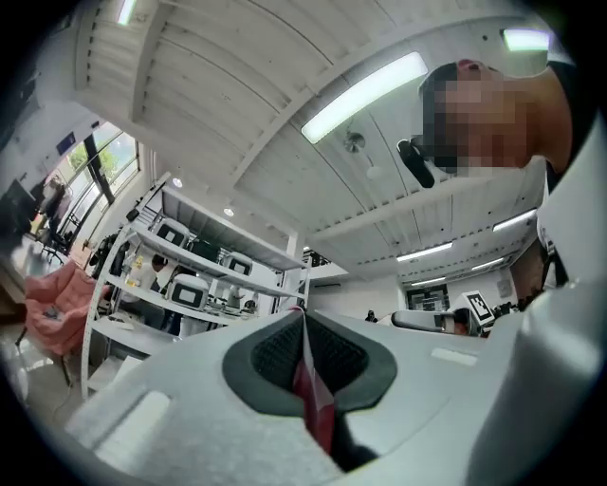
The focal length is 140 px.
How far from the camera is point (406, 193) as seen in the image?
1.960 m

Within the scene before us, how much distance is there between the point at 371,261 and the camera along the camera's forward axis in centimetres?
415.7

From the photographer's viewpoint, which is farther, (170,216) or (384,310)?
(384,310)

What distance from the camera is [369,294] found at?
4805mm

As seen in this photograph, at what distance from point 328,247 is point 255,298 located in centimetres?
307.7

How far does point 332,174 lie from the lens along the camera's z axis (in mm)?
1937

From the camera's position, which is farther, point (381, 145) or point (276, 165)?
point (276, 165)

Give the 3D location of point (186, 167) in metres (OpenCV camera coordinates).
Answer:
(-1.738, -1.087, 1.655)

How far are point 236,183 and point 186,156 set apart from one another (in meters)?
0.925

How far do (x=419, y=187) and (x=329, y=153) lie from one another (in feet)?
5.004

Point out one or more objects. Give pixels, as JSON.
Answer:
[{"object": "cloth", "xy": [313, 403]}]

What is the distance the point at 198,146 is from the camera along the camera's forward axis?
1.650 metres

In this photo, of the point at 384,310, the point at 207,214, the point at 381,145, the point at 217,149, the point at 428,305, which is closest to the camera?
the point at 207,214

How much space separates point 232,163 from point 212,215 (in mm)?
1166

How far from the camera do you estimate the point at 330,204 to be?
2.457 m

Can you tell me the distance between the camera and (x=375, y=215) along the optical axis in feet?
7.609

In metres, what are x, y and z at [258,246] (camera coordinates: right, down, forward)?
(-0.535, 0.074, 1.683)

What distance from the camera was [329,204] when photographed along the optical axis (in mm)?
2461
